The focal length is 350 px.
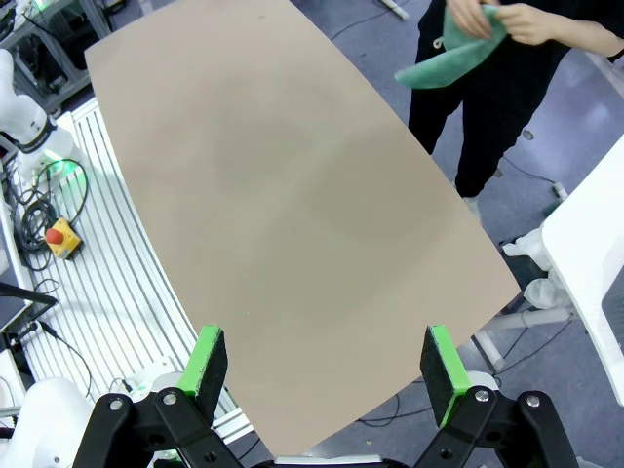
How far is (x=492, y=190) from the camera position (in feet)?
5.619

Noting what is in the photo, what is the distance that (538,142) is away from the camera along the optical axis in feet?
5.984

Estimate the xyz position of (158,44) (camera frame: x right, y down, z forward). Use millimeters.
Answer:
(-427, -542, 800)

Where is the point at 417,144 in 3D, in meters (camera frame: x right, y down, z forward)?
(0.230, -0.214, 0.740)

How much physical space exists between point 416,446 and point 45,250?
163.3 cm

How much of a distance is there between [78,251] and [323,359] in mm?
683

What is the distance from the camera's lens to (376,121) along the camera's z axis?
2.465 feet

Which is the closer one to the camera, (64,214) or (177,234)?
(177,234)

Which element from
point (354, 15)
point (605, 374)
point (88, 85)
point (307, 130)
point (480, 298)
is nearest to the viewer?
point (480, 298)

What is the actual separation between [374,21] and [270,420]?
2339 mm

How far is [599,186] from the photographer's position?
29.53 inches

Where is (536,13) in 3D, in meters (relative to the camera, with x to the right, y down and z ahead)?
(0.417, -0.428, 0.464)

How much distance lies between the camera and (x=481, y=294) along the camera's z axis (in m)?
0.659

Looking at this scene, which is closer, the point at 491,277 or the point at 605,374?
the point at 491,277

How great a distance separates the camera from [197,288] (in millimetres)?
640

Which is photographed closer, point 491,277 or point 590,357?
point 491,277

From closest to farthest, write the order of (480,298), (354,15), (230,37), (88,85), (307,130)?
(480,298) < (307,130) < (230,37) < (88,85) < (354,15)

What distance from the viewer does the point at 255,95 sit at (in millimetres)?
757

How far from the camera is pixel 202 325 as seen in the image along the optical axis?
623 mm

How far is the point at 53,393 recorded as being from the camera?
13.84 inches

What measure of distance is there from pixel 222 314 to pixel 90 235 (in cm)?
47.4

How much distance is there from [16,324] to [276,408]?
29.79 inches

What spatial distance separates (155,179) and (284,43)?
1.545ft
